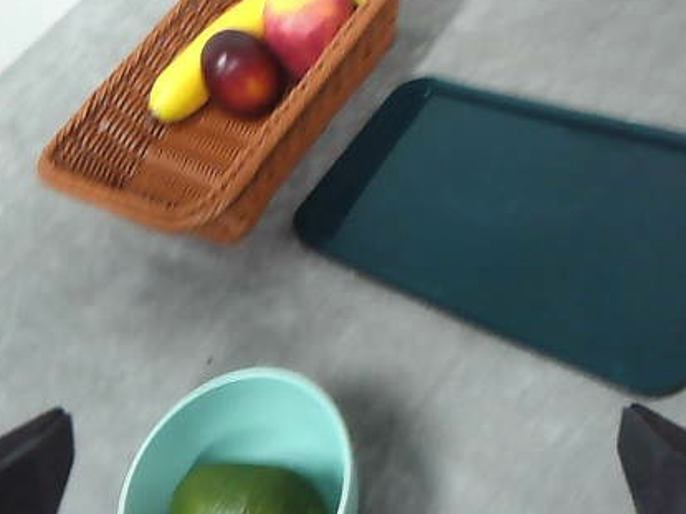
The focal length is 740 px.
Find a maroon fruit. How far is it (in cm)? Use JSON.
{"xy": [242, 68], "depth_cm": 53.9}
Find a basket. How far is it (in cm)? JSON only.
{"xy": [134, 156], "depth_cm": 59.6}
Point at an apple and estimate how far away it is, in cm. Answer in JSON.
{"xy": [304, 17], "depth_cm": 53.0}
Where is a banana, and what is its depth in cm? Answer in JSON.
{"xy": [182, 85], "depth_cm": 57.3}
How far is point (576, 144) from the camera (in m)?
0.464
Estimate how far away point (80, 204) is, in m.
0.612
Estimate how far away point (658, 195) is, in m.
0.420
